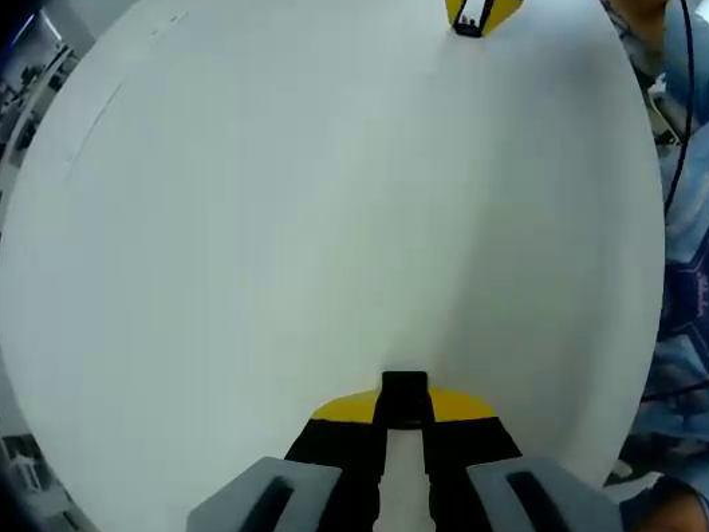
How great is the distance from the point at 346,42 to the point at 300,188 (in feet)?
0.400

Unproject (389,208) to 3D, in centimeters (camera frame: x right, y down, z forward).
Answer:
(1.6, -2.7, 13.0)

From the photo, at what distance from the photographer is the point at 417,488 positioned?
0.342 ft

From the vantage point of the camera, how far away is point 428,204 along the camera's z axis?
5.06 inches

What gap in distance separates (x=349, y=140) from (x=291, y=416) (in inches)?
5.47

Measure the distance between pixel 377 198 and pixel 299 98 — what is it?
0.277 feet

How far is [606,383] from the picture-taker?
0.101m

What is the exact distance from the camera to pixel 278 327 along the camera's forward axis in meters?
0.125

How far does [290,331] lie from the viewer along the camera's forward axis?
12.5 centimetres

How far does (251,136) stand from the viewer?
0.147 metres

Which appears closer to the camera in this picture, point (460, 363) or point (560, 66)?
point (460, 363)

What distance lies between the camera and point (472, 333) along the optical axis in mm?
116

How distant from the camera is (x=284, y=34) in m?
0.166

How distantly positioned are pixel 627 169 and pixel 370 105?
0.599 feet

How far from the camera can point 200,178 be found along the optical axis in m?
0.145

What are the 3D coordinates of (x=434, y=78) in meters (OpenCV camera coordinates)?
(0.045, -0.116, 0.143)

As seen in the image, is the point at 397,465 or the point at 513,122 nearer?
the point at 397,465

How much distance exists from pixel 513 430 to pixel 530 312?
6.0 cm

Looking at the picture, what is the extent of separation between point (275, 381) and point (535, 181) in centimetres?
16.6

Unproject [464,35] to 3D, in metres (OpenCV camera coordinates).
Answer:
(0.076, -0.176, 0.152)
